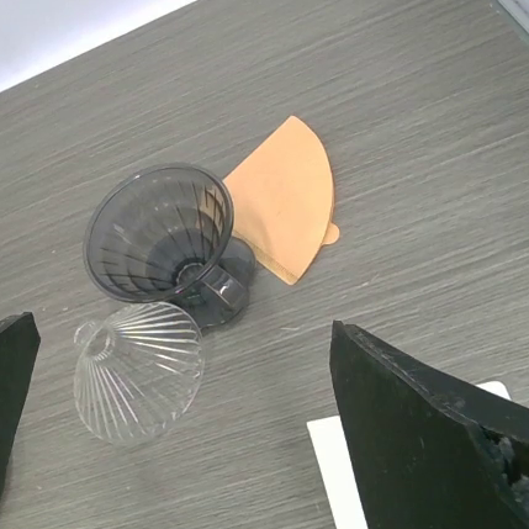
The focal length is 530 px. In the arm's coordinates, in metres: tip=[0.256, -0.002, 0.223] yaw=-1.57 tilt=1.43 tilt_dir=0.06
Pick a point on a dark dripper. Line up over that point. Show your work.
Dark dripper: pixel (158, 234)
Going straight down, the gripper lands at: (316, 473)
Error right in the image ≈ -0.090 m
Error up in the image ≈ 0.168 m
Image right, in the arm's axes = (cos(yaw), sin(yaw)) = (cos(-1.57), sin(-1.57)) = (0.001, -1.000)
Image up, in the arm's axes = (-sin(yaw), cos(yaw)) = (1.000, 0.001)
Move = error right × image right + error up × image up = -0.090 × (0.001, -1.000) + 0.168 × (1.000, 0.001) = (0.168, 0.090) m
New position = tip + move = (0.256, -0.002) + (0.168, 0.090) = (0.424, 0.088) m
Distance to move = √(0.168² + 0.090²) = 0.191 m
Lined up before the move (within 0.02 m)? 0.191 ≥ 0.02, so no
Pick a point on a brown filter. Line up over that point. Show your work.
Brown filter: pixel (287, 197)
Going straight down, the gripper lands at: (316, 473)
Error right in the image ≈ 0.003 m
Error up in the image ≈ 0.204 m
Image right, in the arm's axes = (cos(yaw), sin(yaw)) = (cos(-1.57), sin(-1.57)) = (0.001, -1.000)
Image up, in the arm's axes = (-sin(yaw), cos(yaw)) = (1.000, 0.001)
Move = error right × image right + error up × image up = 0.003 × (0.001, -1.000) + 0.204 × (1.000, 0.001) = (0.204, -0.003) m
New position = tip + move = (0.256, -0.002) + (0.204, -0.003) = (0.460, -0.005) m
Distance to move = √(0.204² + (-0.003)²) = 0.204 m
Lined up before the move (within 0.02 m)? 0.204 ≥ 0.02, so no
